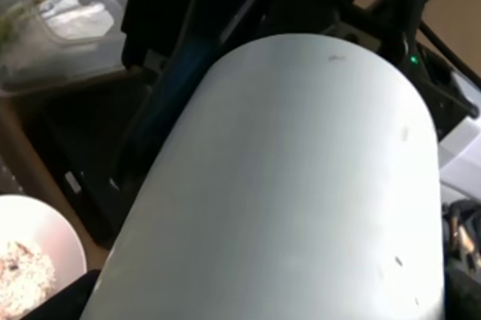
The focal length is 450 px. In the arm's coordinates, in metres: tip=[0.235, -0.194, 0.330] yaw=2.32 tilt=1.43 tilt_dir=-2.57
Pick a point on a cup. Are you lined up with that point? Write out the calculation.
Cup: at (290, 205)
Where the gripper would land, going straight down: (261, 294)
Gap right in the picture ~ -0.020 m (measured parallel to the ground, though from here the point appears right of the landing spot)
Gap up in the picture ~ -0.001 m
Picture right, in the arm's axes = (cos(yaw), sin(yaw)) = (cos(2.32), sin(2.32)) = (-0.681, 0.732)
Picture up, in the arm's axes = (-sin(yaw), cos(yaw)) = (-0.732, -0.681)
Move = gap right * picture right + gap up * picture up = -0.020 * (-0.681, 0.732) + (-0.001) * (-0.732, -0.681) = (0.014, -0.014) m
Goal = tip + move = (0.235, -0.194) + (0.014, -0.014) = (0.249, -0.208) m
Distance to move = sqrt(0.014**2 + (-0.014)**2) = 0.01980 m
Lined up (within 0.02 m)? 0.01980 < 0.02, so yes
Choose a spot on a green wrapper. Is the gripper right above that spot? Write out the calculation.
Green wrapper: at (15, 19)
Where the gripper would land, going straight down: (261, 294)
Gap right in the picture ~ -0.067 m
Gap up in the picture ~ 0.356 m
Picture right, in the arm's axes = (cos(yaw), sin(yaw)) = (cos(2.32), sin(2.32)) = (-0.681, 0.732)
Picture up, in the arm's axes = (-sin(yaw), cos(yaw)) = (-0.732, -0.681)
Move = gap right * picture right + gap up * picture up = -0.067 * (-0.681, 0.732) + 0.356 * (-0.732, -0.681) = (-0.215, -0.291) m
Goal = tip + move = (0.235, -0.194) + (-0.215, -0.291) = (0.020, -0.485) m
Distance to move = sqrt((-0.215)**2 + (-0.291)**2) = 0.362 m
Lined up (within 0.02 m)? 0.362 >= 0.02, so no
